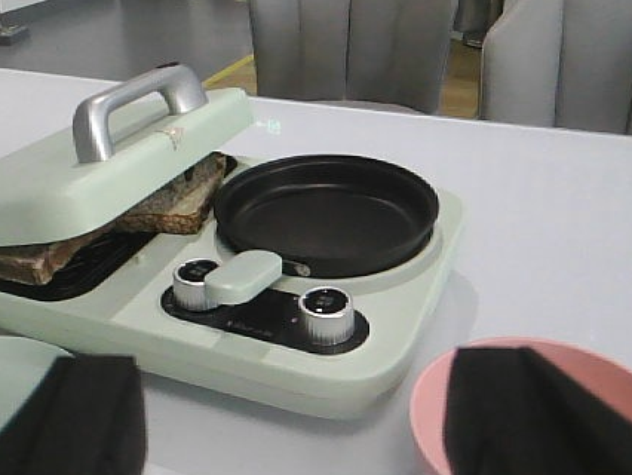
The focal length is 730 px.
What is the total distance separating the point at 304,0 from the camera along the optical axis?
68.54 inches

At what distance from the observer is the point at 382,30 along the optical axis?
1752 mm

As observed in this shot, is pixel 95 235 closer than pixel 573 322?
Yes

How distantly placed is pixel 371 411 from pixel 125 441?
0.376 metres

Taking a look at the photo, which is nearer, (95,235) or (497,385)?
(497,385)

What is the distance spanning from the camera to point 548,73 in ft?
4.085

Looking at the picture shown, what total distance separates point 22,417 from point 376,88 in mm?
1790

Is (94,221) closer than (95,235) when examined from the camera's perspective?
Yes

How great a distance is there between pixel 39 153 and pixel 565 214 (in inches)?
18.12

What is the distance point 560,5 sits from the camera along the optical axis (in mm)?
1228

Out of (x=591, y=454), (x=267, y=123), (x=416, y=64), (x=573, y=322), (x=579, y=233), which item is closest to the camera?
(x=591, y=454)

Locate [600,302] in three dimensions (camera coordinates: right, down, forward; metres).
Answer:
(0.211, 0.048, 0.563)

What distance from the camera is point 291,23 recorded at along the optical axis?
1739mm

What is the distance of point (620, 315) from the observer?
54.8 cm

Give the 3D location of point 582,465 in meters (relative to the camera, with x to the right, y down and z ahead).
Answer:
(0.030, 0.025, 0.085)

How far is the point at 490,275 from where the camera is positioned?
593 millimetres

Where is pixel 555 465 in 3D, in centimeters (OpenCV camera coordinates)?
(2.7, 2.6, 8.7)

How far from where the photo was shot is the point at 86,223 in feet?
1.413

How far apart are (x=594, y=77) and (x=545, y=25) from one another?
0.122 m

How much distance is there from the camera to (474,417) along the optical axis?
10.0cm

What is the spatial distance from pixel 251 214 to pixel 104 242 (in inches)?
4.41

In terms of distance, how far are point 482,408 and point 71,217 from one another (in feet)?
1.216

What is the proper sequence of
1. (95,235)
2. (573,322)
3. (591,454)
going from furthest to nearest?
(573,322) → (95,235) → (591,454)
